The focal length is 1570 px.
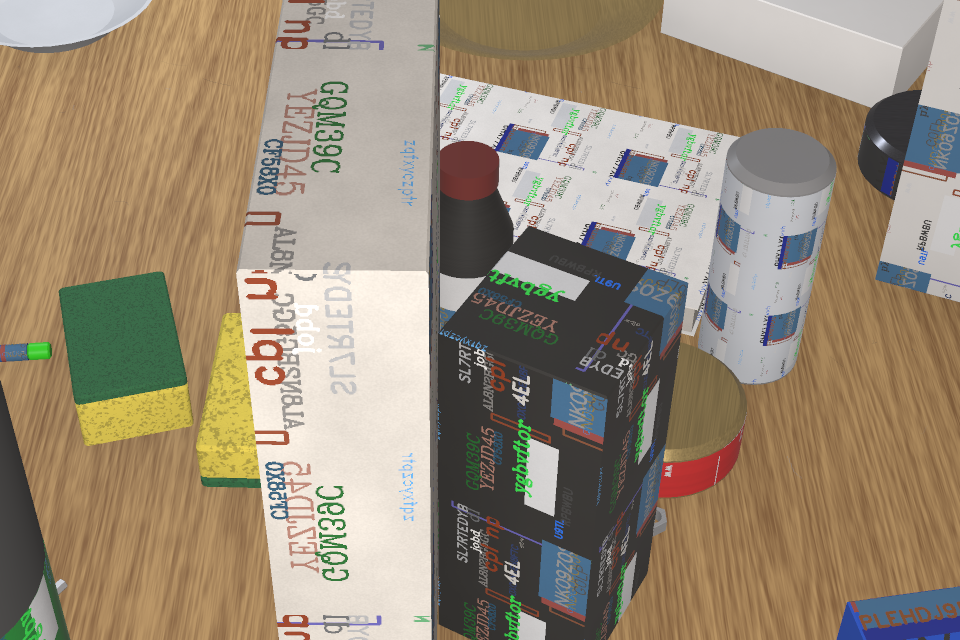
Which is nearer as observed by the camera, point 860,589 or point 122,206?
point 860,589

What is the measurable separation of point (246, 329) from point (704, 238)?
48.5cm

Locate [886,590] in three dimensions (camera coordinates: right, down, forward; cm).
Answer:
(19.0, 12.6, 73.2)

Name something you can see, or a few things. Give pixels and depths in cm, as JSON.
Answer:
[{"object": "sponge", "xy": [124, 358], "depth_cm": 78.6}]

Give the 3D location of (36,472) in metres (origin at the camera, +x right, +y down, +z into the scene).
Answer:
(-0.220, 0.076, 0.777)

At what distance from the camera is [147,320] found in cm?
80.7

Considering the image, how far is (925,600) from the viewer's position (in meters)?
0.627

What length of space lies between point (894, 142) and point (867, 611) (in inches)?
15.48

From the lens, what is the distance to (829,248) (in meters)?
0.915

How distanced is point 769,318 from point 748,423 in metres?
0.057

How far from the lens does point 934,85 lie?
2.633ft

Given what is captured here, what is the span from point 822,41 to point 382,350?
642mm

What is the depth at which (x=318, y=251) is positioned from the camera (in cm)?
43.9

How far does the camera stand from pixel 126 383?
2.535 feet

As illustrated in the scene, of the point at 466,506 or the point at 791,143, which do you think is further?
the point at 791,143

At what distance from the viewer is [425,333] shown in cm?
44.8

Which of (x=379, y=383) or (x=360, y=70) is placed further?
(x=360, y=70)

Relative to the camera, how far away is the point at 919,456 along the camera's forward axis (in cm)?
79.5
